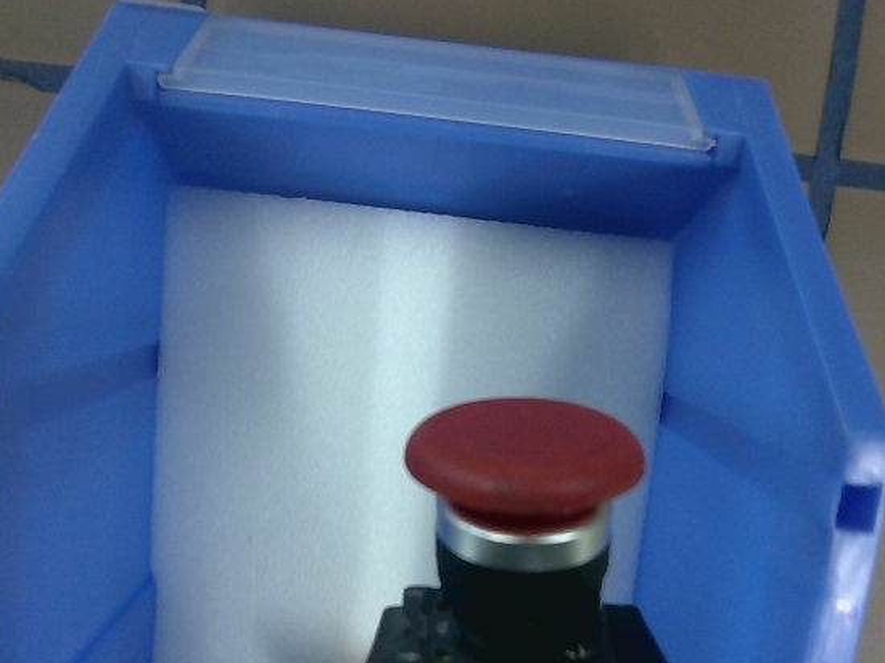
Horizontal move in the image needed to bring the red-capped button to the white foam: left.
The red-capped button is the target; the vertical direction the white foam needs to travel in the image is down.
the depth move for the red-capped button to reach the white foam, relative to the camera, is farther
